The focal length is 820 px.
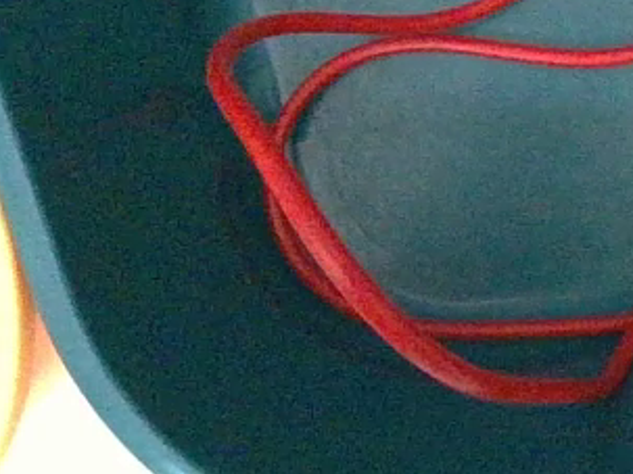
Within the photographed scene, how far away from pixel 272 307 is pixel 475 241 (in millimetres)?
41

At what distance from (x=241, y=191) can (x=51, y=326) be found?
0.05 metres

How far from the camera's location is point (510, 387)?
0.14 m

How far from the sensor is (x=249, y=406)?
0.13m

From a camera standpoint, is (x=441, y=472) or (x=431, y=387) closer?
(x=441, y=472)

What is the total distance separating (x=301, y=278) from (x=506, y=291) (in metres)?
0.04

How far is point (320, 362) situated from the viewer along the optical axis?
5.80 inches

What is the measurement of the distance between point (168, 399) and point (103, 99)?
1.76 inches

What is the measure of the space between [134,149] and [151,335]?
0.095 feet

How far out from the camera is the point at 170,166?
13.8 cm

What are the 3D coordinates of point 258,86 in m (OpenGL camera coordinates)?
(-0.011, 0.029, -0.160)

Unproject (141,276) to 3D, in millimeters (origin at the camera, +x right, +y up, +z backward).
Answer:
(-25, -6, -124)

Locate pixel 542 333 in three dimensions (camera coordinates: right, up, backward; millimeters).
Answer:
(43, -18, -153)

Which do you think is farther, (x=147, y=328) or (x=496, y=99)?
(x=496, y=99)

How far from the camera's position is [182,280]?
0.434 ft

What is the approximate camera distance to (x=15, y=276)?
0.11 meters

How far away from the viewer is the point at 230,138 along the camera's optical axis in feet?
0.52

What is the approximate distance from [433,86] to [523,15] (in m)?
0.02

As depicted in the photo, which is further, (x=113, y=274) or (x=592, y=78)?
(x=592, y=78)

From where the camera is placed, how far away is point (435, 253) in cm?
16.1

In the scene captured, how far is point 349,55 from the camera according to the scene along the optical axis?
15.6 cm
